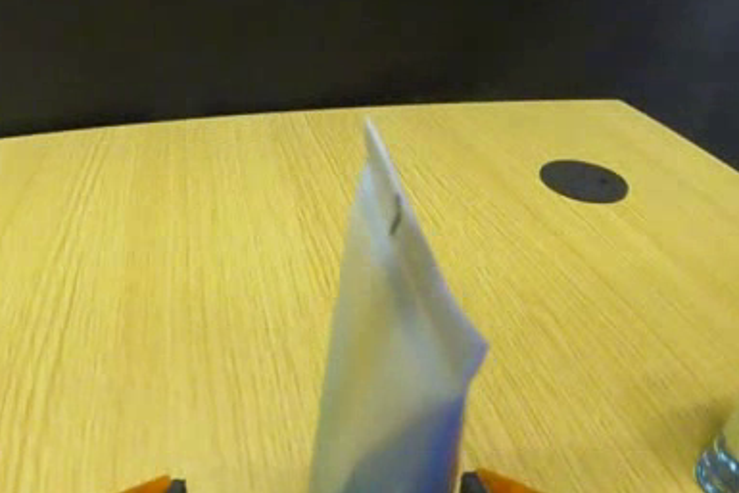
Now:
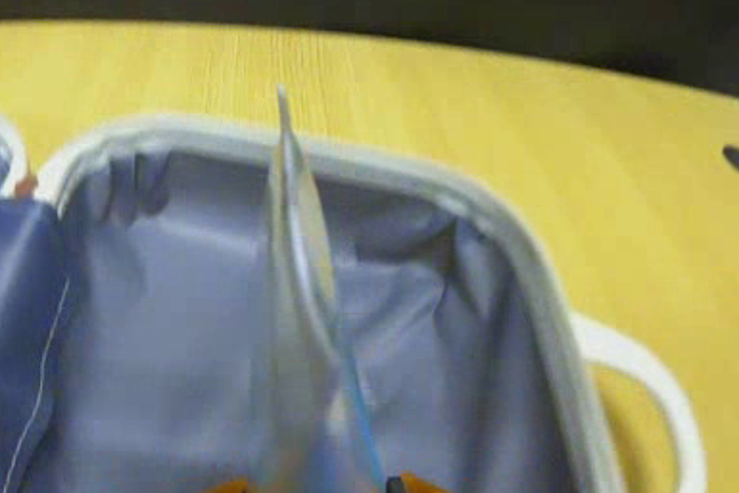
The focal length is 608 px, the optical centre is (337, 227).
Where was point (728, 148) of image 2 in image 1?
[554, 165]
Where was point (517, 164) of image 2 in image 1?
[74, 262]
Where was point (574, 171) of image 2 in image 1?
[182, 258]
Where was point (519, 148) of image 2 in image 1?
[100, 238]
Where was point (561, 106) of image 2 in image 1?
[228, 162]
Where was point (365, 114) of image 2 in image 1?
out of view
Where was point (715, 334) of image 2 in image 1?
out of view
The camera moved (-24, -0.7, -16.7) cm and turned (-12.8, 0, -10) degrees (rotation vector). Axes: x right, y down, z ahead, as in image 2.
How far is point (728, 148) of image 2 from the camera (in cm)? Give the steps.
Match in image 1: (554, 165)
Lens distortion: too large to triangulate
Depth ~ 50.2 cm
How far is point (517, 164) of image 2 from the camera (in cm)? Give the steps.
Match in image 1: (74, 262)
Lens distortion: too large to triangulate
Depth ~ 41.4 cm
